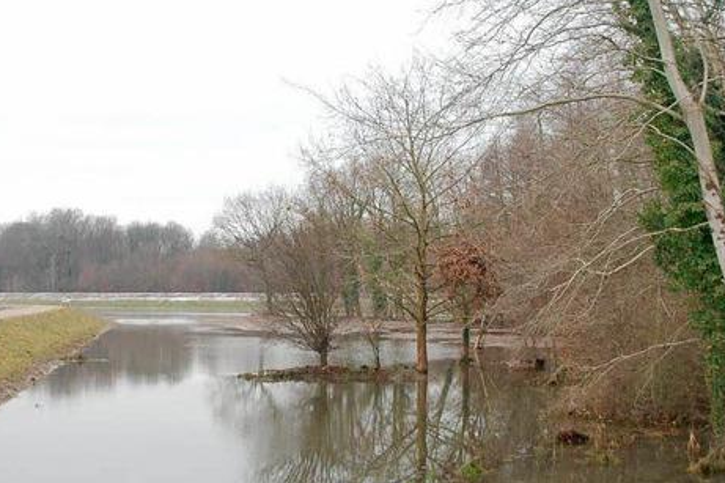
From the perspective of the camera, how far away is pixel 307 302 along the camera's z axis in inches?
1060

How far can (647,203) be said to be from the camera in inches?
579

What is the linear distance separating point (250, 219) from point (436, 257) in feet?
48.3

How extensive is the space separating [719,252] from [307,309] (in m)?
16.2

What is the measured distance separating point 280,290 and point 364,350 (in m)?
8.54

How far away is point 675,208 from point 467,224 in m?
13.3

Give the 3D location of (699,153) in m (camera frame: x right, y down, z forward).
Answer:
(4.64, -1.21, 12.36)

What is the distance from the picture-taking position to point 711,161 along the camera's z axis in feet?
40.5

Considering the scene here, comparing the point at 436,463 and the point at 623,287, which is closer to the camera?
the point at 436,463

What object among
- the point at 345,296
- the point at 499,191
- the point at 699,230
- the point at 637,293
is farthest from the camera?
the point at 345,296

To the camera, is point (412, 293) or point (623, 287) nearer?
point (623, 287)

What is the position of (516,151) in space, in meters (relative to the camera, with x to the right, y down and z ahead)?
(3.58, -2.09, 20.57)

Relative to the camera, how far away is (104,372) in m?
27.1

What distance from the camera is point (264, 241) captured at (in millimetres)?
29233

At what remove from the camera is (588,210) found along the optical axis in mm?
19492

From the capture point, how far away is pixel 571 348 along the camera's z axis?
18.8 m

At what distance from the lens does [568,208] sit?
19.8m

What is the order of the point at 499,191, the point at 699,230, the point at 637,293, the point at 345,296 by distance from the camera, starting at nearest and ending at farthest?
the point at 699,230, the point at 637,293, the point at 499,191, the point at 345,296

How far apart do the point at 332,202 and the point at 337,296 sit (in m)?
3.24

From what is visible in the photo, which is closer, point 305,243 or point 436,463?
point 436,463

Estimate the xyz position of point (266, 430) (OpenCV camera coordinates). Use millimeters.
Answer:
(-1911, 3760, 17185)

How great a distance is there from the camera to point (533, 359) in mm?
29214

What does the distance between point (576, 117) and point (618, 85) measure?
1.25 m
